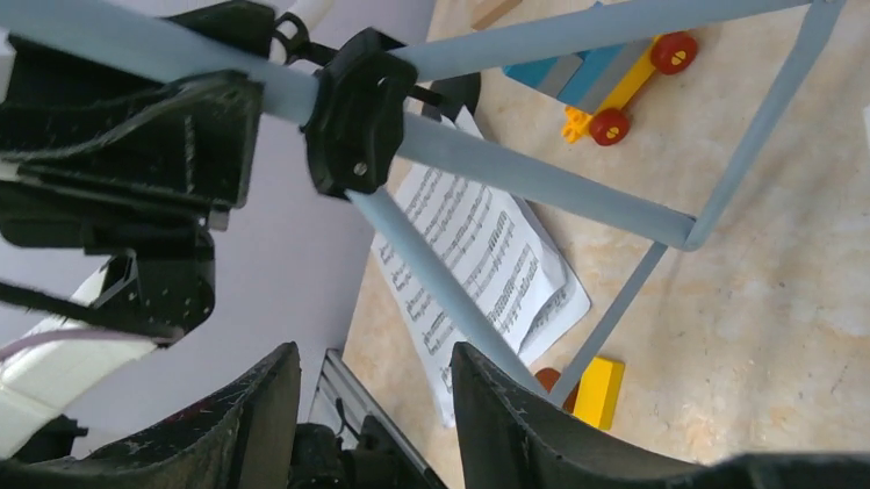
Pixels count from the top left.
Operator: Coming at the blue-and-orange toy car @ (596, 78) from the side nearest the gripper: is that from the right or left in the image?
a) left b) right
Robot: a
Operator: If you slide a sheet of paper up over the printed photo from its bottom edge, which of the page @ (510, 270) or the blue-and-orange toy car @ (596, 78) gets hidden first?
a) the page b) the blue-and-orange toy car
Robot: a
